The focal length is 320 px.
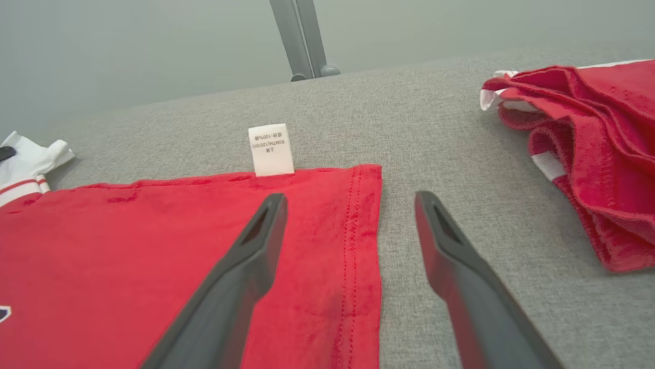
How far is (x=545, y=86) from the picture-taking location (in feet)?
0.563

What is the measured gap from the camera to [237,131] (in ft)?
0.917

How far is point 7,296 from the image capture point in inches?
7.45

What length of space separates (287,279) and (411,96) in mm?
188

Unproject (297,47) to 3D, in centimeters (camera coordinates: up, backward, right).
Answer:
(25.2, -58.3, -5.4)

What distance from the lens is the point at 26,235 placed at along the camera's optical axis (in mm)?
225

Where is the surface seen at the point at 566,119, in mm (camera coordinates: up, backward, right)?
(29, -138, 108)

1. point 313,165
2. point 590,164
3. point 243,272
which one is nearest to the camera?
point 243,272

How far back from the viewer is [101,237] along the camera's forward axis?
211mm

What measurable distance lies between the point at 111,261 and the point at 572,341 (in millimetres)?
240

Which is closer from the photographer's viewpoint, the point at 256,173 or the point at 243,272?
the point at 243,272

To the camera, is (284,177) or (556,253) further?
(284,177)

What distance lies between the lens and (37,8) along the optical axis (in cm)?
53.7

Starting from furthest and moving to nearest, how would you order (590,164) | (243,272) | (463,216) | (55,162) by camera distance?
(55,162) → (463,216) → (590,164) → (243,272)

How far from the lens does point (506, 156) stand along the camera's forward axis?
20.0cm

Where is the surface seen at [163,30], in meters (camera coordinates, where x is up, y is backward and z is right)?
(0.274, -0.563, -0.292)

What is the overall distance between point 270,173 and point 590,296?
0.182 metres

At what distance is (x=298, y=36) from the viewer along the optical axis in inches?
22.35

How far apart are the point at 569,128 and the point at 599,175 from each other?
0.152 feet

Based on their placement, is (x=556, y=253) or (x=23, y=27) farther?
(x=23, y=27)

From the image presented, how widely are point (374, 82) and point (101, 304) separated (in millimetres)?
268

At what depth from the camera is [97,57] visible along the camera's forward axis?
60.1cm

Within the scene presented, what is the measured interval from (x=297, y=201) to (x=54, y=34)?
0.677 metres
